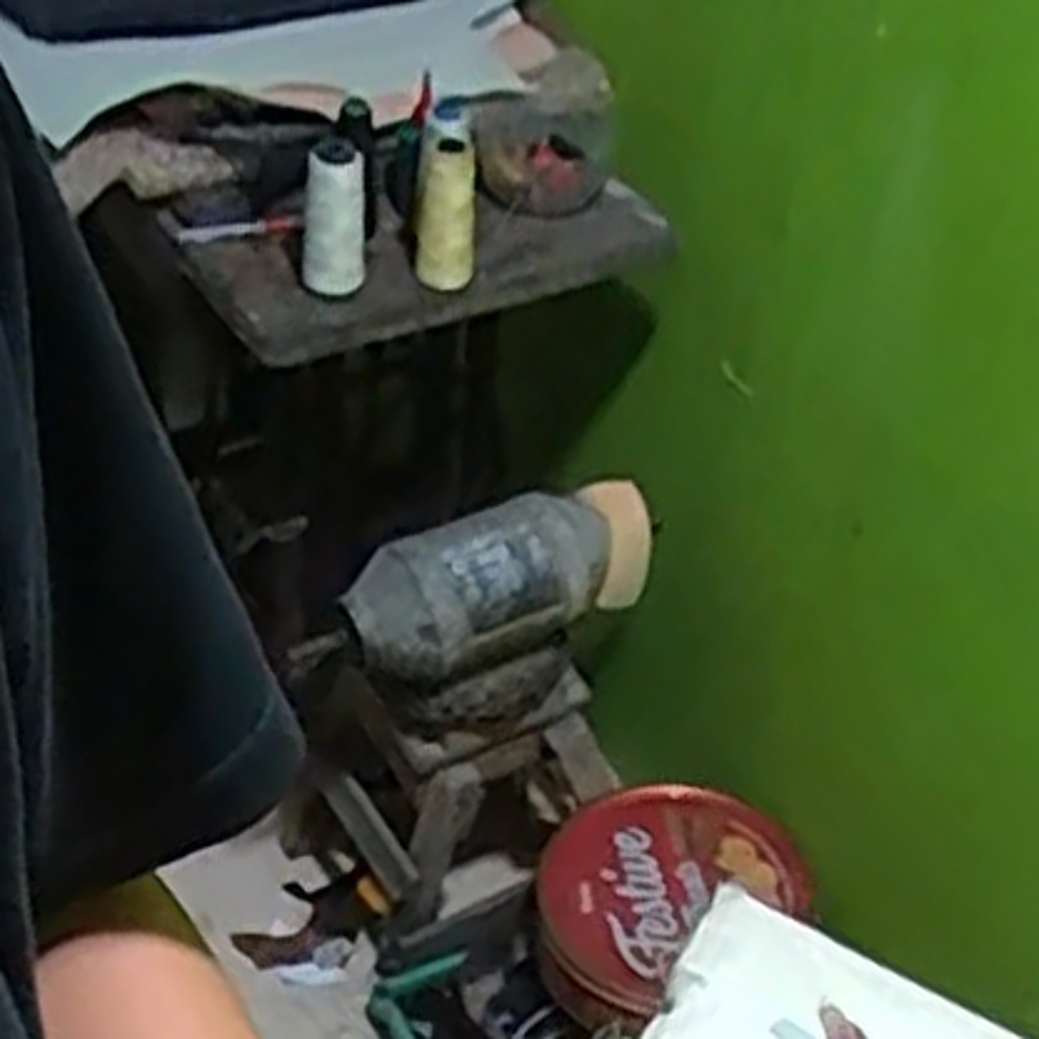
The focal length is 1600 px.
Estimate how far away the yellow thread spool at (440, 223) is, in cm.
124.1
